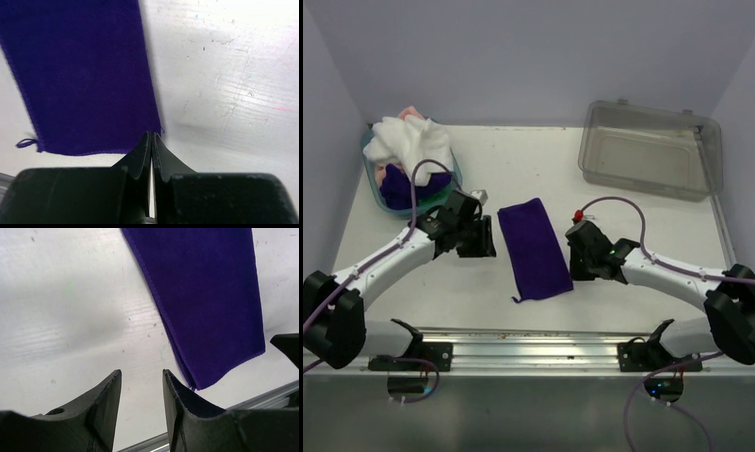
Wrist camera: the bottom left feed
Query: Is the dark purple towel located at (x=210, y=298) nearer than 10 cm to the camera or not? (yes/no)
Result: No.
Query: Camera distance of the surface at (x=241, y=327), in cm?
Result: Around 27.0 cm.
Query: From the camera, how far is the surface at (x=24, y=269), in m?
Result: Around 0.161 m.
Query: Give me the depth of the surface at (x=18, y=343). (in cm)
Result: Around 18.0 cm.
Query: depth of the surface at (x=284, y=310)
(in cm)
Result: Around 29.3 cm.
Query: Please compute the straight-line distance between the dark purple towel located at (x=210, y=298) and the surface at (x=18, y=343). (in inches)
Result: Around 8.8 in.
